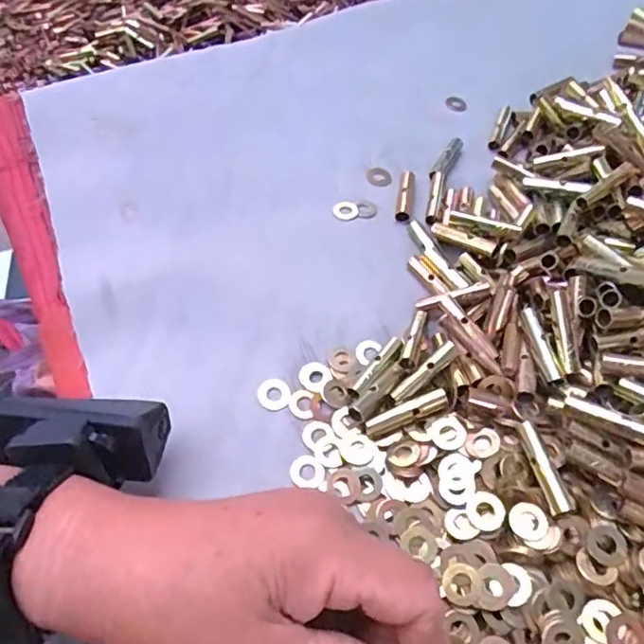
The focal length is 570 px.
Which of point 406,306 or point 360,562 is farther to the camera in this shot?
point 406,306

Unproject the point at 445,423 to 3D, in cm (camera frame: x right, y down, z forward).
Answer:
(6.2, 5.1, 28.5)

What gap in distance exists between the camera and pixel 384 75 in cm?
45.3

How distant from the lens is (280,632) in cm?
18.1

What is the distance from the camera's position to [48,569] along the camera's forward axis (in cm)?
18.3

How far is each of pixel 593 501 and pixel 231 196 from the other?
0.262 meters

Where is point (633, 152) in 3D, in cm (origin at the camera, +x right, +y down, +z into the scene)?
(19.5, -10.6, 35.9)

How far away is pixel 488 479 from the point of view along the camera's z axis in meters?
0.268

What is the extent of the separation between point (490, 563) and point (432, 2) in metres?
0.475

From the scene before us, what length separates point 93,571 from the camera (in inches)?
7.17

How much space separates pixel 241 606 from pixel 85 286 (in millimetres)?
207

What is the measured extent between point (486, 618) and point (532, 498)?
0.055 metres

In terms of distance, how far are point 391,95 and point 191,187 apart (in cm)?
18.4

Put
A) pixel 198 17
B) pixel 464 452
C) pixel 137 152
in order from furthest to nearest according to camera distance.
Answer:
pixel 198 17, pixel 137 152, pixel 464 452

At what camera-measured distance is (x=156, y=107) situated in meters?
0.395

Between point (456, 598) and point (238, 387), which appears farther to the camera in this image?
point (238, 387)

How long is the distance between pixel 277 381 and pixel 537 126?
0.284 metres

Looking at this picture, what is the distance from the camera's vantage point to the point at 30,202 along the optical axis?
35.6cm

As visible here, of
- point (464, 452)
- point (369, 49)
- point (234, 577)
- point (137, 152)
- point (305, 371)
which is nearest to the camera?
point (234, 577)

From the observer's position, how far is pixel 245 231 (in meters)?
0.350

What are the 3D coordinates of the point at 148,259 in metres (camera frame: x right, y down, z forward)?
(-0.101, -0.037, 0.334)

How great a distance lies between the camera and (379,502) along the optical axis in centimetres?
27.1

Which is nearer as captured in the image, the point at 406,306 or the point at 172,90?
the point at 406,306
